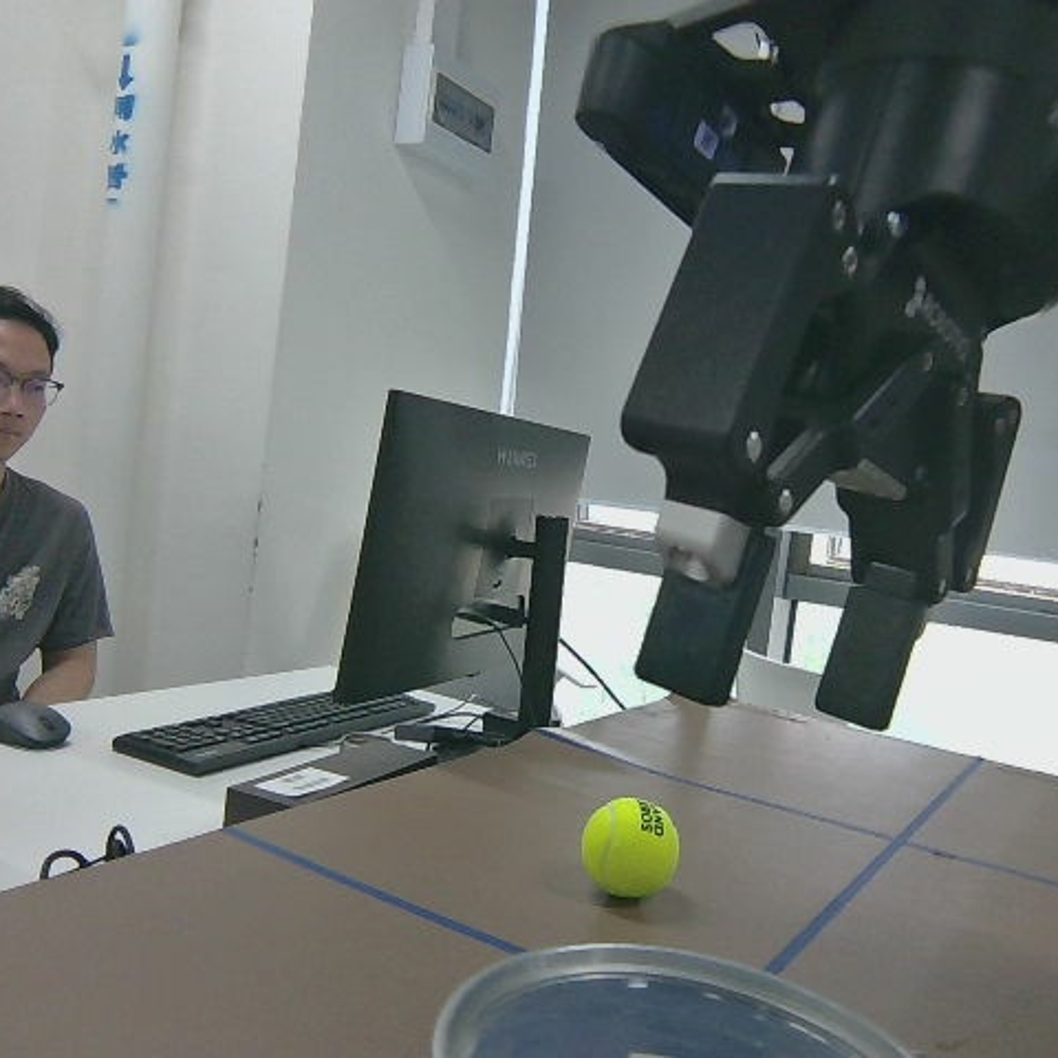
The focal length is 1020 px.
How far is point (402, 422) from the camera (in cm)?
100.9
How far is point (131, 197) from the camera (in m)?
2.334
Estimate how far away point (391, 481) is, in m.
1.011
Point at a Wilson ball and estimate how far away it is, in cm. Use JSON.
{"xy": [629, 836], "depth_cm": 69.5}
